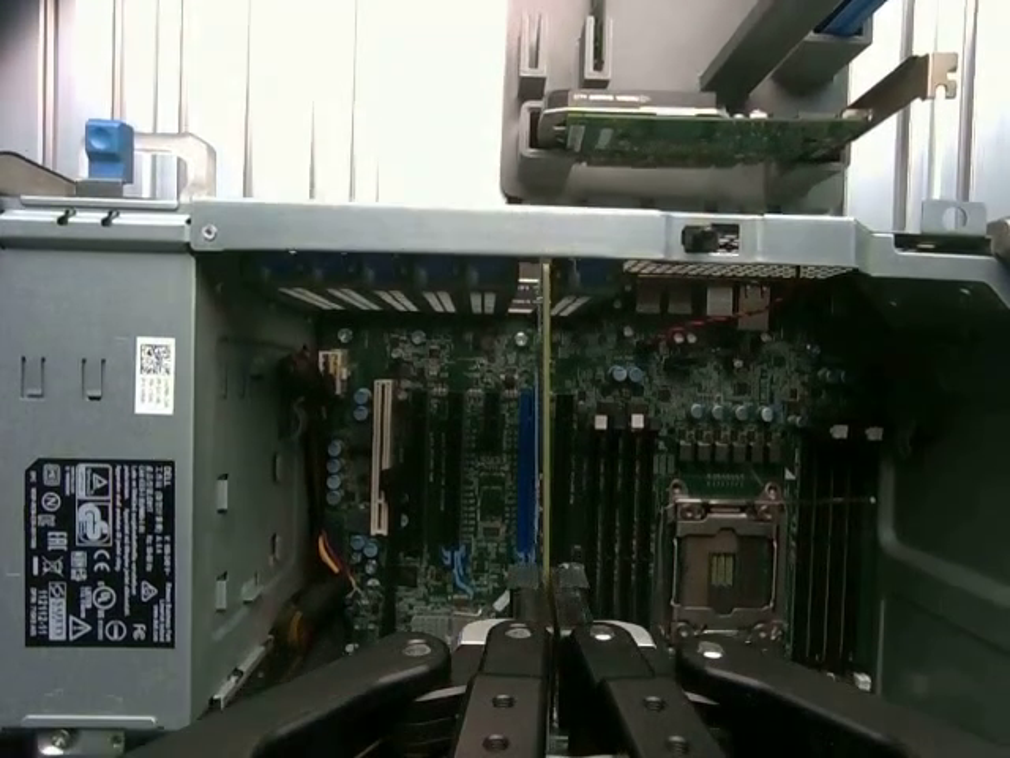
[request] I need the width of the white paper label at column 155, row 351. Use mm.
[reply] approximately 13 mm
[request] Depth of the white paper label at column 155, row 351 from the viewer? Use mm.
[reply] approximately 208 mm
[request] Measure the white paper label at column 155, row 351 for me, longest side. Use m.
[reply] approximately 0.026 m
